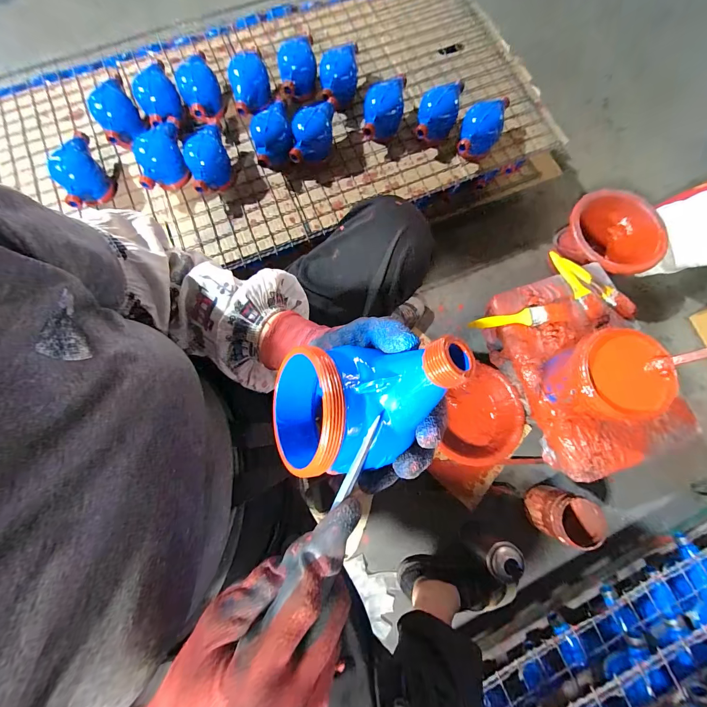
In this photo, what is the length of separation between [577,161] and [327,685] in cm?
134.3

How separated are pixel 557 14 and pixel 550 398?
1.557 meters

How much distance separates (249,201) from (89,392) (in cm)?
60.5

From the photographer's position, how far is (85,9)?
1.040m

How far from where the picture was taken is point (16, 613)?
134 mm

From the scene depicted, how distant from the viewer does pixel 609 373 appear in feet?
1.624

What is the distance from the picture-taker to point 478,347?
2.624 ft

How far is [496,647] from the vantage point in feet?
1.866

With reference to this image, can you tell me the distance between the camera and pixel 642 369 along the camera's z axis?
1.597ft

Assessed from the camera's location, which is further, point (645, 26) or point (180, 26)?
point (645, 26)

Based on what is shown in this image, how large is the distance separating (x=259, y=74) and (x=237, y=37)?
0.213m

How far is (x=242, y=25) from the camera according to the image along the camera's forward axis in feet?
2.485

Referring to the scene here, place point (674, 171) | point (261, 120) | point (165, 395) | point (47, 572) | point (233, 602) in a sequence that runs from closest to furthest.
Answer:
point (47, 572) < point (233, 602) < point (165, 395) < point (261, 120) < point (674, 171)

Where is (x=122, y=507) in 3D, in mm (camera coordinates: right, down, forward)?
(-132, 88, 177)

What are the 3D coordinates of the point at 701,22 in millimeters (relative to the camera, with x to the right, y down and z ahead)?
(1184, -1126, 1058)

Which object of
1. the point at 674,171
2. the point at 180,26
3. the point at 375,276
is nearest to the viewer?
the point at 375,276

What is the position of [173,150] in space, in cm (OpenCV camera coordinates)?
(-35.7, -40.2, 61.6)

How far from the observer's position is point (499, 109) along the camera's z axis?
642 mm

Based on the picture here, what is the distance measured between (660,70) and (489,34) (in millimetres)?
793

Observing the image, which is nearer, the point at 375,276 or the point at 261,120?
the point at 375,276

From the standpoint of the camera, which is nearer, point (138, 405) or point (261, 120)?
point (138, 405)

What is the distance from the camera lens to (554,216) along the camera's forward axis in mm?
923
